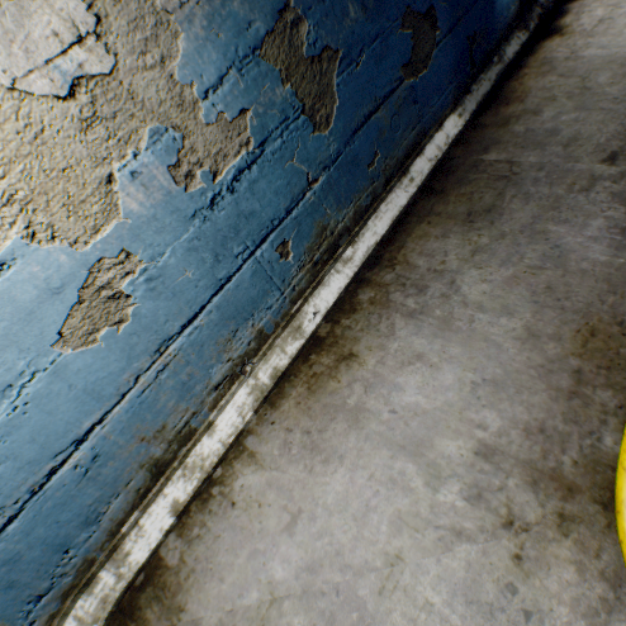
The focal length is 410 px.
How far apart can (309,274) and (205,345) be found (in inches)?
27.5

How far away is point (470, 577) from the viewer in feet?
4.55

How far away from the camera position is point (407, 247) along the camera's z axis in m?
2.42

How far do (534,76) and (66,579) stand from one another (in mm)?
4124

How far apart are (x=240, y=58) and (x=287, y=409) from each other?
5.29 ft

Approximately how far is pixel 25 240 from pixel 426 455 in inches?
64.0

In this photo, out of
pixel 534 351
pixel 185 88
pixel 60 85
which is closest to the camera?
pixel 60 85

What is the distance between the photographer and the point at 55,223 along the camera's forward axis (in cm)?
137

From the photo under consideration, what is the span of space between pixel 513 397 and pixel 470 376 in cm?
20

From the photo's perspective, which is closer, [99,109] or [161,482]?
[99,109]

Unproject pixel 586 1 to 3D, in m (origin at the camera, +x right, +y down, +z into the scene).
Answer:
(2.42, -2.76, 3.24)

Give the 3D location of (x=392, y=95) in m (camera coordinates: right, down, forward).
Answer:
(0.48, -1.32, 2.35)

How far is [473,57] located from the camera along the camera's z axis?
2871 mm

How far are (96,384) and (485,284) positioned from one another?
1.80 metres

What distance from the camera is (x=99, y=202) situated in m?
1.44

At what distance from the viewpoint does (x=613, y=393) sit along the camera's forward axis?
1493mm

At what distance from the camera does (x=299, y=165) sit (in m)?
2.01

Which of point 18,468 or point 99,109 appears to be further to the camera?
point 18,468

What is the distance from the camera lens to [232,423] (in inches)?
83.1

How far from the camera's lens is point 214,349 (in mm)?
1977

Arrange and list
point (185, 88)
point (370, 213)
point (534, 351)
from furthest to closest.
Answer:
1. point (370, 213)
2. point (534, 351)
3. point (185, 88)

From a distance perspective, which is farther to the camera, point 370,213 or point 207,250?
point 370,213

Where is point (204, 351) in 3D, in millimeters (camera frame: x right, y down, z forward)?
(-494, 172, 1941)
